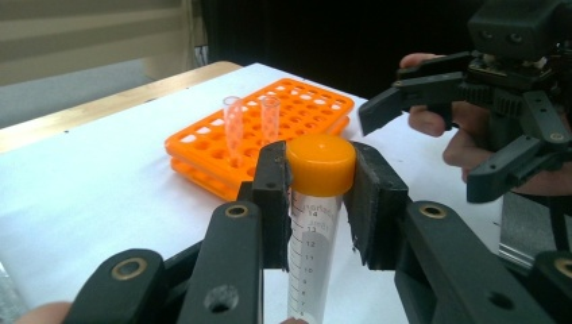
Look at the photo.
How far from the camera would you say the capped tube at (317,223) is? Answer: Approximately 9.9 centimetres.
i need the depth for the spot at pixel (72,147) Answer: Around 35.5 centimetres.
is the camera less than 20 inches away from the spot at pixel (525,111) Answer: yes
